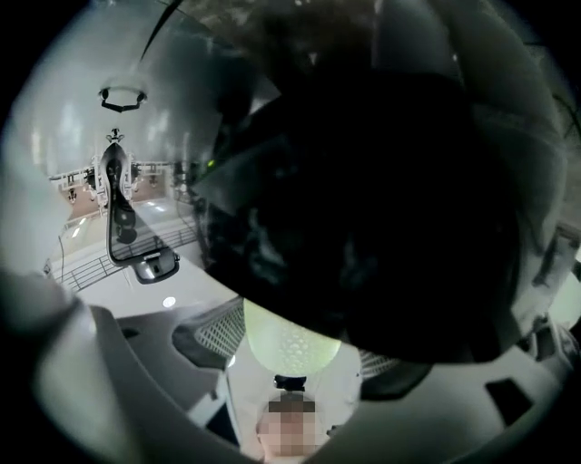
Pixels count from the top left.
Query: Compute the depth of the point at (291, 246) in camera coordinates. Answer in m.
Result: 0.073
